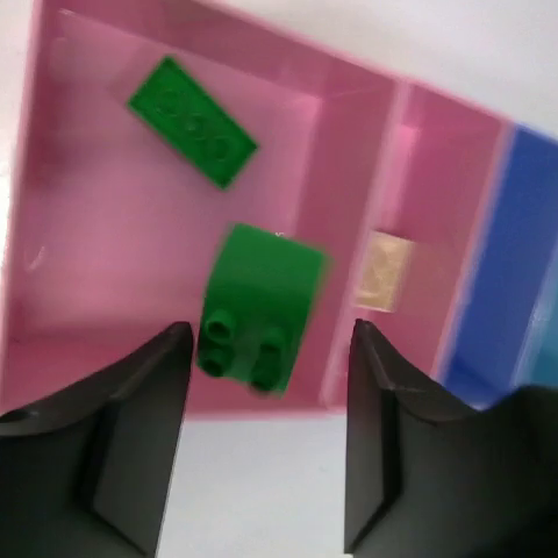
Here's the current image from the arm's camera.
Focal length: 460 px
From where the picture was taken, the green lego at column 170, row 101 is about two hundred twenty-two millimetres away.
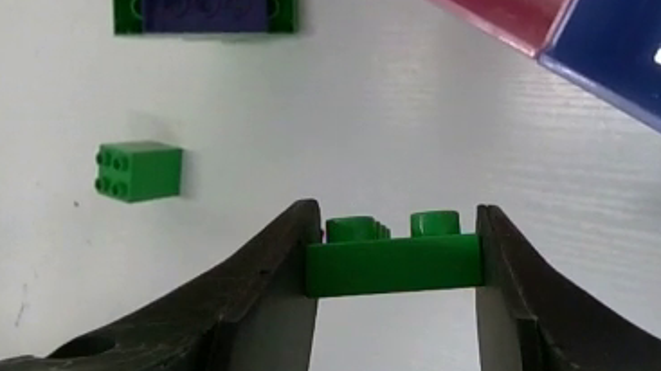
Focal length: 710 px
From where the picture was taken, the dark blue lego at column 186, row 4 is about three hundred seventy millimetres away.
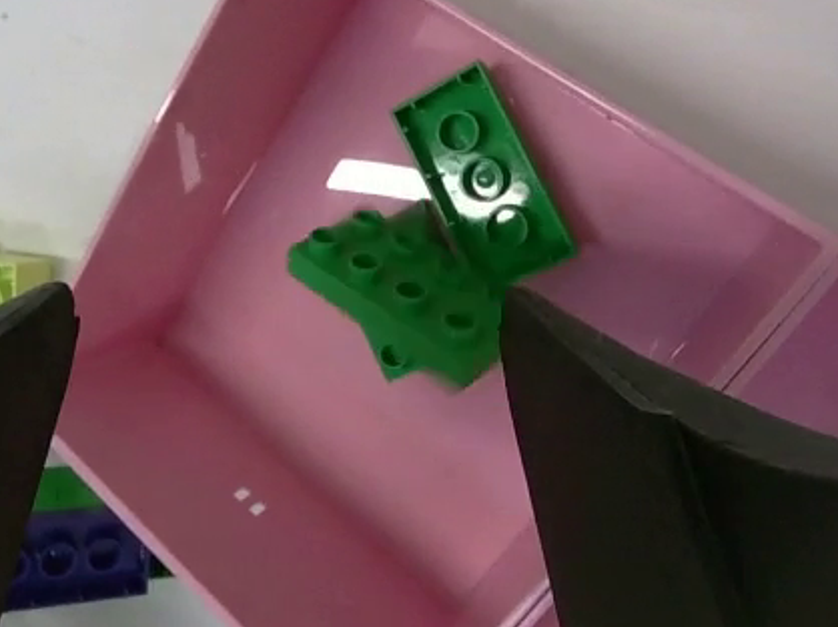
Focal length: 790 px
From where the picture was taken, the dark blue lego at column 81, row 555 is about two hundred seventy-seven millimetres away.
